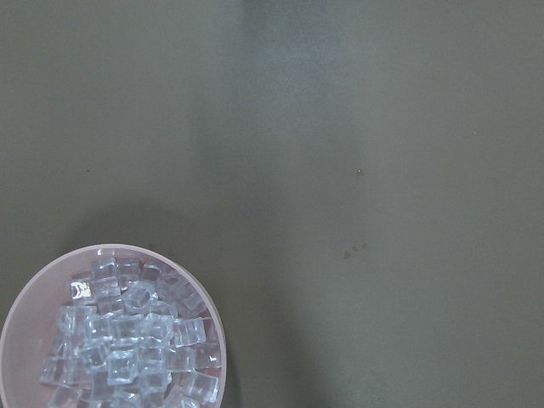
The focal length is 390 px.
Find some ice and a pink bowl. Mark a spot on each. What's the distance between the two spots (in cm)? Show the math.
Ice: at (121, 363), depth: about 34.4 cm
Pink bowl: at (29, 329), depth: about 35.6 cm
Offset in the image plane: about 9.3 cm
Depth offset = 35.6 - 34.4 = 1.2 cm
Distance = sqrt(offset in the image plane^2 + depth offset^2) = sqrt(9.3^2 + 1.2^2) = 9.4 cm
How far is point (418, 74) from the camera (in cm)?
42.3
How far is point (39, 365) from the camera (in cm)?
36.8
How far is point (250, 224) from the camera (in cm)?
42.3
